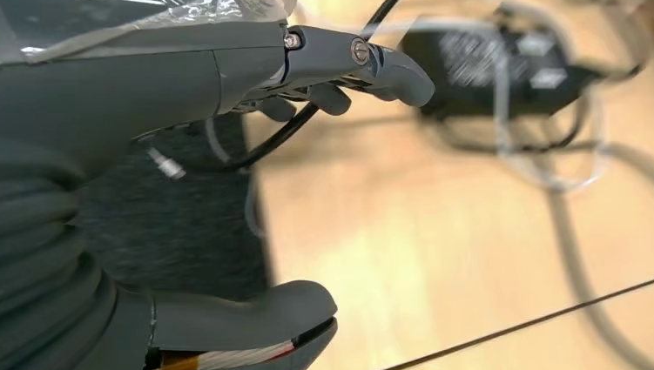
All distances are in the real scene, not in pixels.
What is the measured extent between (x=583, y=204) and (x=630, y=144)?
0.428ft

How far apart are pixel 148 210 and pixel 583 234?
87.5 cm

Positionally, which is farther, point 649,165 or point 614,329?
point 649,165

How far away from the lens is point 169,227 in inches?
36.04

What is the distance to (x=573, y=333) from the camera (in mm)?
359

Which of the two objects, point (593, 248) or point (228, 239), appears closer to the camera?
point (593, 248)

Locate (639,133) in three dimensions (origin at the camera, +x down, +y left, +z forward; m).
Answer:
(-0.067, -0.405, 0.473)

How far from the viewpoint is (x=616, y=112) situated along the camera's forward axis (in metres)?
0.473

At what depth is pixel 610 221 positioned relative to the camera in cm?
41.5

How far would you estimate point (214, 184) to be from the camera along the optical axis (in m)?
0.995

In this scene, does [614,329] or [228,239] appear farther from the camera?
[228,239]

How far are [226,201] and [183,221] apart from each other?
0.392ft

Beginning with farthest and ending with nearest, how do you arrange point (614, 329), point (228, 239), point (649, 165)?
1. point (228, 239)
2. point (649, 165)
3. point (614, 329)

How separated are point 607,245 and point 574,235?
4.5 centimetres

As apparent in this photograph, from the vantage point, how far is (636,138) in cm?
46.8

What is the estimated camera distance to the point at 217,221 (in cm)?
96.4

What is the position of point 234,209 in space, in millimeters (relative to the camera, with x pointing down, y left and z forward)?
(64, 242, 994)

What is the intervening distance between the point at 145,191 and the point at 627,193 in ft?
3.070

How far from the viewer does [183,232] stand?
3.028 ft

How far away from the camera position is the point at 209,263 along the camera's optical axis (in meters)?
0.922

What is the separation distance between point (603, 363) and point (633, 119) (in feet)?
1.035

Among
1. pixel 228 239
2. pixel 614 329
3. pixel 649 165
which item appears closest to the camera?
pixel 614 329

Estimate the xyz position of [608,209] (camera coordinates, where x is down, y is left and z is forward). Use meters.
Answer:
(0.028, -0.323, 0.420)
